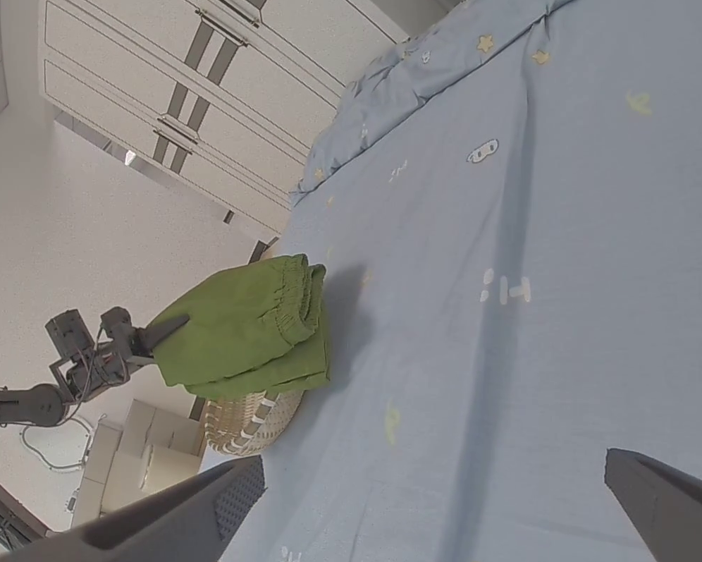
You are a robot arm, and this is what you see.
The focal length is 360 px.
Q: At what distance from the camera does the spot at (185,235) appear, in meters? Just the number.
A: 3.517
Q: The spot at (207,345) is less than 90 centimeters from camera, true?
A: Yep
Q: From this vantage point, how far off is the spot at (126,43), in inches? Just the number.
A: 53.6
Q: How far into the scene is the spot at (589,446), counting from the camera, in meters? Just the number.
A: 0.187
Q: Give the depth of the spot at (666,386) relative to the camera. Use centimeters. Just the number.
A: 16.2
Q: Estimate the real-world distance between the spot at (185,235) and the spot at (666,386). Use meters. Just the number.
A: 3.845
